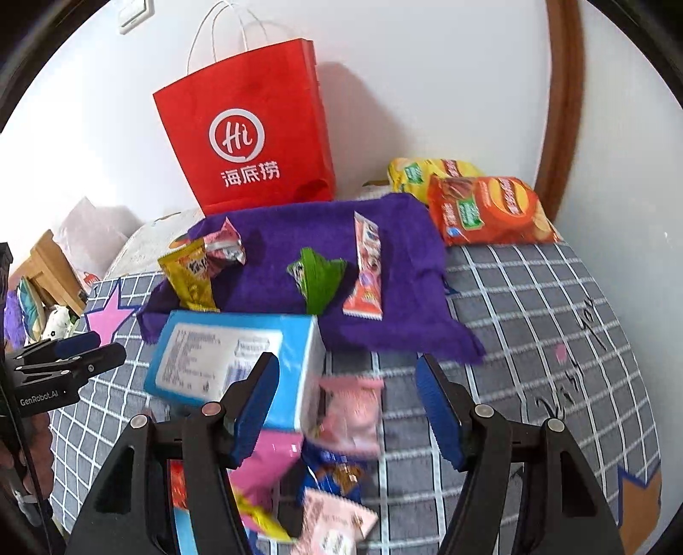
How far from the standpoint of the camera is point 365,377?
0.715 ft

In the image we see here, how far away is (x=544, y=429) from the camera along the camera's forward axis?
2.28 inches

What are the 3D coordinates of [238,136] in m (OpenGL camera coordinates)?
(-0.148, 0.210, -0.293)

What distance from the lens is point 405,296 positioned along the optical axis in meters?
0.272

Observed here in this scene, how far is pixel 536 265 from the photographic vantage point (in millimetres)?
285

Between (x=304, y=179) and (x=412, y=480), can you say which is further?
(x=304, y=179)

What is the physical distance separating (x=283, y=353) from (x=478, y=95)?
1.695 feet

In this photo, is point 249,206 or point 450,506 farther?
point 249,206

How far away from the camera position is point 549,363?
198 mm

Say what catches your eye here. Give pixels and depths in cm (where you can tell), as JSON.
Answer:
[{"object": "wooden stool", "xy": [47, 265]}, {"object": "red paper bag", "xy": [252, 141], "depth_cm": 30.0}, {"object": "orange strip pack", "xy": [367, 269], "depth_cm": 27.4}]

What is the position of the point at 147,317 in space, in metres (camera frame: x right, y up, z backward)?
(-0.238, -0.032, -0.248)

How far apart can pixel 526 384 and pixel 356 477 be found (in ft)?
0.559

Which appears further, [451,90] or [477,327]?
[451,90]

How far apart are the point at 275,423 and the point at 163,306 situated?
0.223 meters

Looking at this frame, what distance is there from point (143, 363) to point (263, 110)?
0.354 meters

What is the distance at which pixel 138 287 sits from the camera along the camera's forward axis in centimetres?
34.0

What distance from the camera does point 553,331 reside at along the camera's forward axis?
221 millimetres

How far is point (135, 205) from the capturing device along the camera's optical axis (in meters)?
0.470
